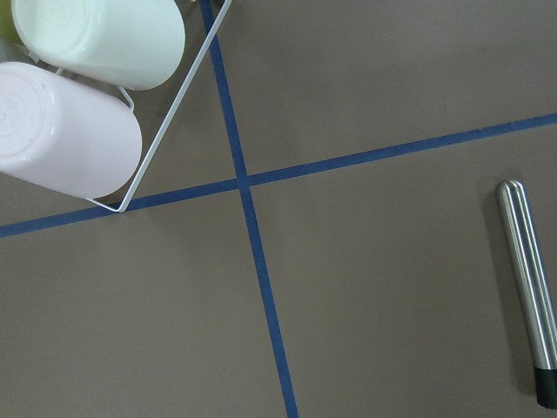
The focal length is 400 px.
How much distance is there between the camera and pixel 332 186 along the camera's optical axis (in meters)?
0.378

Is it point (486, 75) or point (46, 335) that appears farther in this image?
point (486, 75)

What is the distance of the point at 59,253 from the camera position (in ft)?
1.171

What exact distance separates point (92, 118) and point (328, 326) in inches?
10.26

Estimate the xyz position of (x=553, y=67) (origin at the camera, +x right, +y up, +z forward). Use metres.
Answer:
(0.272, 0.143, 0.399)

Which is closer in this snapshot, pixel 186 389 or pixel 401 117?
pixel 186 389

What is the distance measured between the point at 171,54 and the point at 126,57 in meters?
0.039

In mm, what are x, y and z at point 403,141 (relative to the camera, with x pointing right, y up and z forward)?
(118, 66, 385)

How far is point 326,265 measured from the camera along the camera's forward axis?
374 mm

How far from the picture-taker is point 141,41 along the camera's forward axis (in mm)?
243

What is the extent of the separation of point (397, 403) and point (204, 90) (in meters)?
0.339

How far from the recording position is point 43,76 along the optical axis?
0.676 ft

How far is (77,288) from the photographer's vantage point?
357 millimetres

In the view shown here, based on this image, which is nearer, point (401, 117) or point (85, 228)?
point (85, 228)

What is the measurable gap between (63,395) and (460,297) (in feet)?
1.209

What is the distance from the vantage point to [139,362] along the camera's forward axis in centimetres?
35.7

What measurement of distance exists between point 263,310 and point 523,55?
1.163ft

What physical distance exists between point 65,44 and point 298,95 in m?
0.212

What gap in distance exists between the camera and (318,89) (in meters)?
0.381

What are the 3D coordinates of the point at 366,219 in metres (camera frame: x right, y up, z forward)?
(0.082, -0.007, 0.378)

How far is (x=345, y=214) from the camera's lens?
377mm
